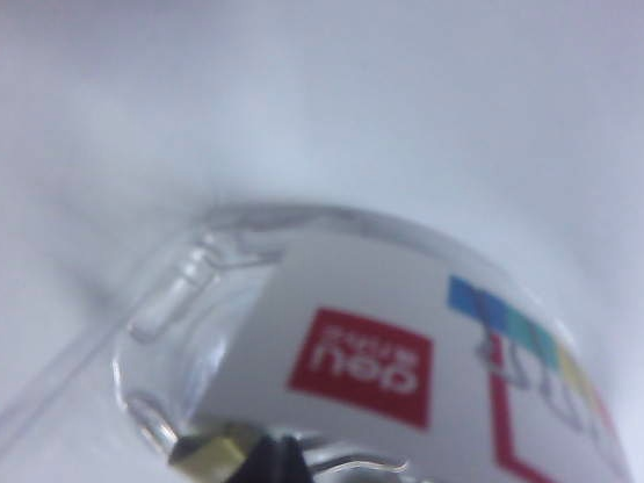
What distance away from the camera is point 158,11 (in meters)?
0.070

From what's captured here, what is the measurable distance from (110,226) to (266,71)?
4.0 cm

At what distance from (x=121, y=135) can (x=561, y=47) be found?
6.2 centimetres

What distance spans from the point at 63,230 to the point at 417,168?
0.206 ft

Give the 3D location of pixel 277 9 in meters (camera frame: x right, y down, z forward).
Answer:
(-0.006, -0.029, 0.066)

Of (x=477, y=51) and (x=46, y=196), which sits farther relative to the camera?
(x=46, y=196)

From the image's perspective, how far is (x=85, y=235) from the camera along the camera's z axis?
0.093m

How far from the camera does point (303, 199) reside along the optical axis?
79mm

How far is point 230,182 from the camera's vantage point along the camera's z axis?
0.081 metres

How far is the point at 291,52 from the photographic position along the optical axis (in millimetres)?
69

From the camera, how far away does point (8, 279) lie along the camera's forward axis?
4.06 inches

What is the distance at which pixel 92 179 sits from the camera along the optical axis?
8.7 cm

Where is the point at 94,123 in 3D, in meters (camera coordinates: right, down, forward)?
(-0.035, -0.018, 0.081)

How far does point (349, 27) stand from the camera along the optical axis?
0.065 m

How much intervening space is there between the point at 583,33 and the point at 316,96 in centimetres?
3.3

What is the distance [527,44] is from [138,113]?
0.177 ft

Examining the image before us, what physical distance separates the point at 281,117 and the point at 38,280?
0.199 ft

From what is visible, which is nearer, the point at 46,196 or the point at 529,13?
the point at 529,13

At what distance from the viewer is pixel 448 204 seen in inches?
2.91

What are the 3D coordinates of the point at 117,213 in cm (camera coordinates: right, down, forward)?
(-3.4, -0.5, 8.9)
